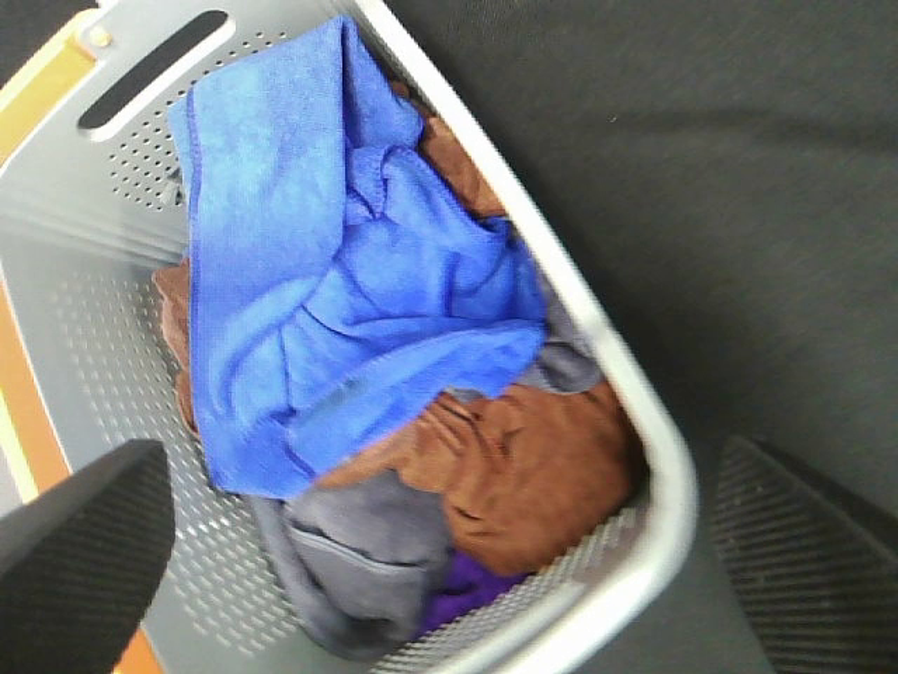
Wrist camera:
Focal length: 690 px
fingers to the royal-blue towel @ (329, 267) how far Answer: about 12 in
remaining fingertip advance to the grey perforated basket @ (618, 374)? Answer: about 5 in
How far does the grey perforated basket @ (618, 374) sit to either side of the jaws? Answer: 3 in right
